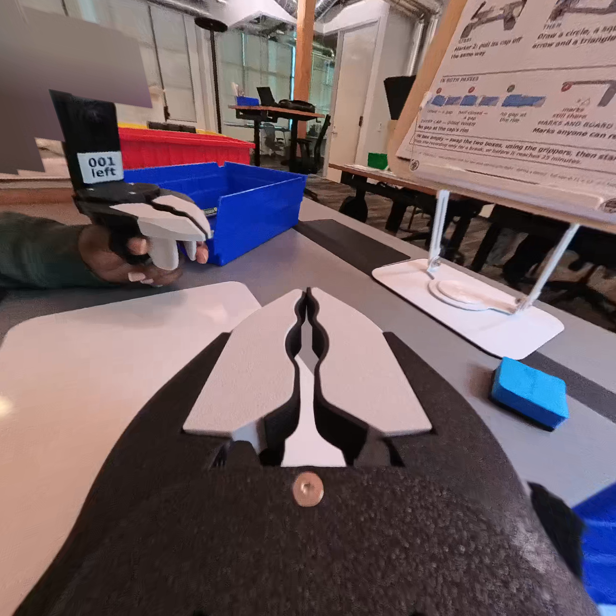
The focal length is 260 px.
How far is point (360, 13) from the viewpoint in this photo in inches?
161.56

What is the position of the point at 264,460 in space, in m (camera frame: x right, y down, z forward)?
(-0.029, 0.100, 0.170)

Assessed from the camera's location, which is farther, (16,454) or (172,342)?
(172,342)

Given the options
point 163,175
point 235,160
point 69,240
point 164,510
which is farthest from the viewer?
point 235,160

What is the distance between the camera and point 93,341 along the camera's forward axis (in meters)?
0.242

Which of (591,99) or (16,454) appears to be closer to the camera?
(16,454)

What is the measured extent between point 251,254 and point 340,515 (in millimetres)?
423

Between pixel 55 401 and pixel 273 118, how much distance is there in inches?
145.23

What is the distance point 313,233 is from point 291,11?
5905 mm

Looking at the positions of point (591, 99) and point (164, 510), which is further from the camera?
point (591, 99)

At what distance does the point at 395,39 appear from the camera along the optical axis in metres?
4.032

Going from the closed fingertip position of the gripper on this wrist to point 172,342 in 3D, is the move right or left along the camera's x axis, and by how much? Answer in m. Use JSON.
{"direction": "left", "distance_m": 0.131}

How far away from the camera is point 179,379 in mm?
77

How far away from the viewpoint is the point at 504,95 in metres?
0.268

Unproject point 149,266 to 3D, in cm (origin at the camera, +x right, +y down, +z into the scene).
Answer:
(-17.5, -4.6, 28.6)

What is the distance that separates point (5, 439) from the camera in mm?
167

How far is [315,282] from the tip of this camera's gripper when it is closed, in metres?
0.234

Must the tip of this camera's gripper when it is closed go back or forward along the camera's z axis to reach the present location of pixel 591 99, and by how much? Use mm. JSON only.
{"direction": "forward", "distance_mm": 77}

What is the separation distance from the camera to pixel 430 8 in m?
3.593

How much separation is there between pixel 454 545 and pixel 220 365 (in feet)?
0.224

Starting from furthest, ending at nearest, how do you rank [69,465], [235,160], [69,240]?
[235,160] > [69,240] > [69,465]

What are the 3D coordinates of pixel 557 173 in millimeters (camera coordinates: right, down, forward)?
(227, -122, 235)

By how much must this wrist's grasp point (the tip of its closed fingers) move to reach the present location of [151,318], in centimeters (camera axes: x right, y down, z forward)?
(-16.7, 1.9, 13.2)

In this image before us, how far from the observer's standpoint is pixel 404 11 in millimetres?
3681

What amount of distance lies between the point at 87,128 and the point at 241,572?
1.104ft

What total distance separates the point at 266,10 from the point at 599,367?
6293mm

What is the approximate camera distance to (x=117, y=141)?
0.845ft
